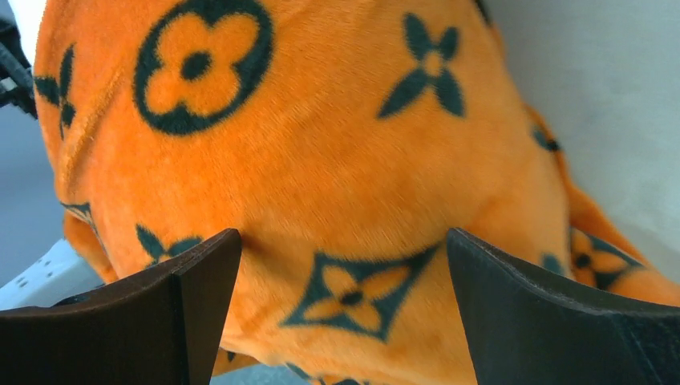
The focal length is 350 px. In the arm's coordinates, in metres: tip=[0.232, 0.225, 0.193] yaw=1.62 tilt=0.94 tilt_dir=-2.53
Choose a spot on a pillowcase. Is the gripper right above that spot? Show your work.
Pillowcase: pixel (320, 121)
Spot straight below the gripper: (342, 234)
Gap right in the image ≈ -0.005 m
Gap up in the image ≈ 0.047 m
Image right, in the arm's axes = (cos(yaw), sin(yaw)) = (cos(1.62), sin(1.62)) = (-0.049, 0.999)
Image up, in the arm's axes = (-sin(yaw), cos(yaw)) = (-0.999, -0.049)
Move = gap right × image right + gap up × image up = -0.005 × (-0.049, 0.999) + 0.047 × (-0.999, -0.049) = (-0.047, -0.007) m
Goal = tip + move = (0.232, 0.225) + (-0.047, -0.007) = (0.185, 0.218) m
Distance to move = √((-0.047)² + (-0.007)²) = 0.048 m
Lined up (within 0.02 m)? 0.048 ≥ 0.02, so no
